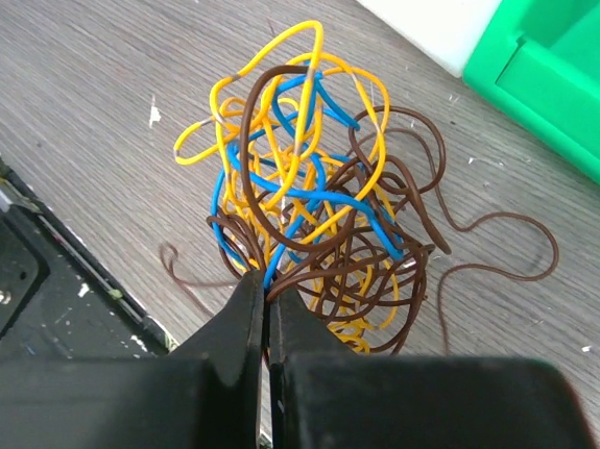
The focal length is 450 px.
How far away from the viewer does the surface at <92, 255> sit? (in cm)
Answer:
29.2 cm
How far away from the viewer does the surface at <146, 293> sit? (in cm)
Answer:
27.0 cm
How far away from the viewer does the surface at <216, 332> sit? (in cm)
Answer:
9.2 cm
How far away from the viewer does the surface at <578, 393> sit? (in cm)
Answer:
18.9 cm
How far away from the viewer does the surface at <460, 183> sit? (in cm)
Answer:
22.1 cm
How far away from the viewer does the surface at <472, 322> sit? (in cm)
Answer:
20.7 cm
